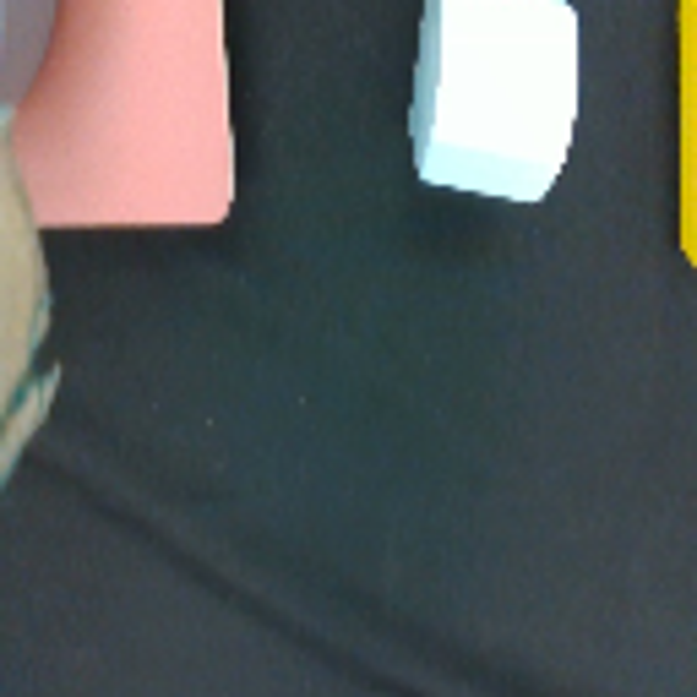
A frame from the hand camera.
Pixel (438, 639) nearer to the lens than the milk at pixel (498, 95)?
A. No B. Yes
A.

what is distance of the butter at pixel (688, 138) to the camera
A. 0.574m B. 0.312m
B.

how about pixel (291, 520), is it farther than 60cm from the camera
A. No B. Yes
A.

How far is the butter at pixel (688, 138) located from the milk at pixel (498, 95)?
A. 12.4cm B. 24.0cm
A.

